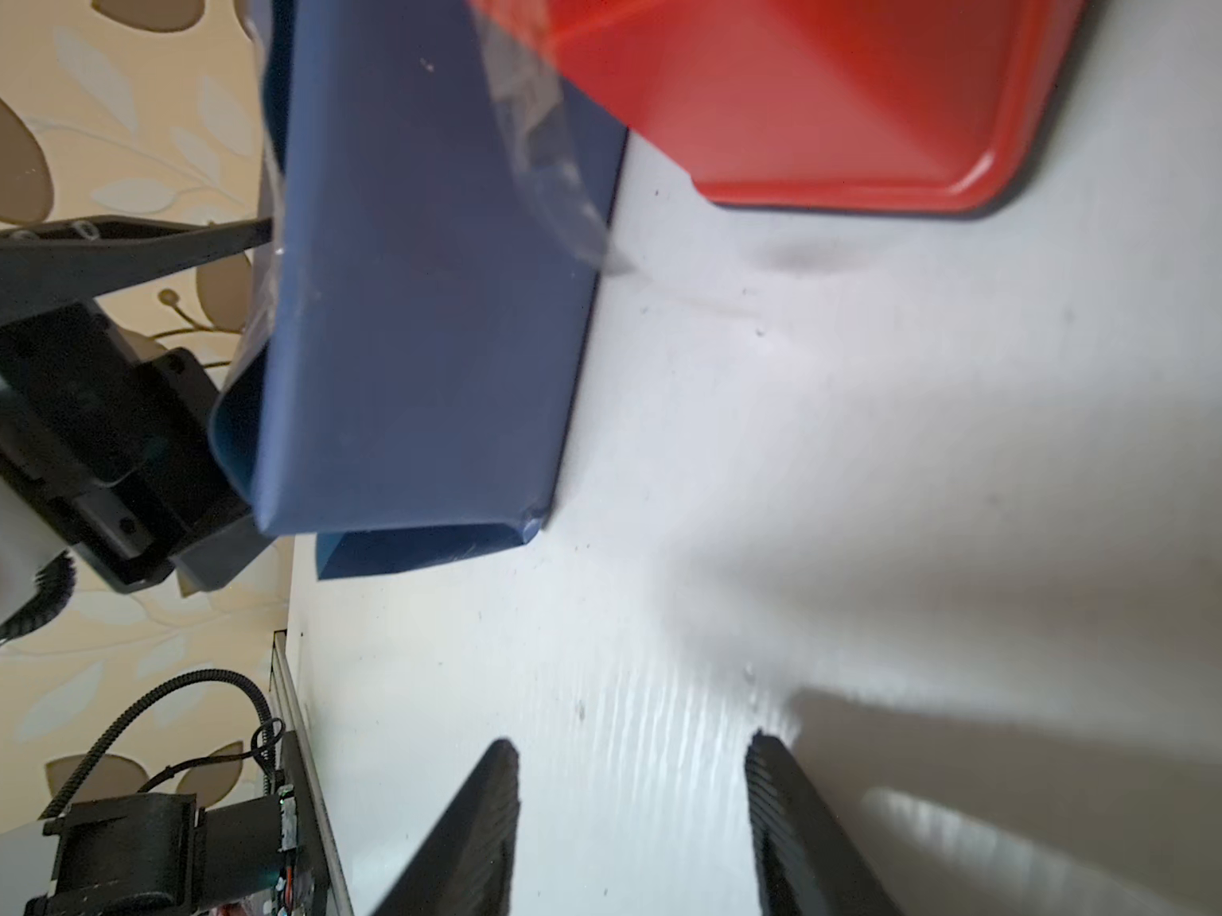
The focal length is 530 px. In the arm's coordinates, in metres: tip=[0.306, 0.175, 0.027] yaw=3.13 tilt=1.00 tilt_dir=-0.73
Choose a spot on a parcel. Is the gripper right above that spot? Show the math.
Parcel: at (420, 332)
Where the gripper would land: (709, 744)
Gap right in the image ≈ -0.047 m
Gap up in the image ≈ 0.083 m
Image right, in the arm's axes = (cos(yaw), sin(yaw)) = (cos(3.13), sin(3.13)) = (-1.000, 0.012)
Image up, in the arm's axes = (-sin(yaw), cos(yaw)) = (-0.012, -1.000)
Move = gap right × image right + gap up × image up = -0.047 × (-1.000, 0.012) + 0.083 × (-0.012, -1.000) = (0.046, -0.084) m
New position = tip + move = (0.306, 0.175) + (0.046, -0.084) = (0.352, 0.091) m
Length of the move = √(0.046² + (-0.084)²) = 0.096 m
Lined up (within 0.02 m)? 0.096 ≥ 0.02, so no
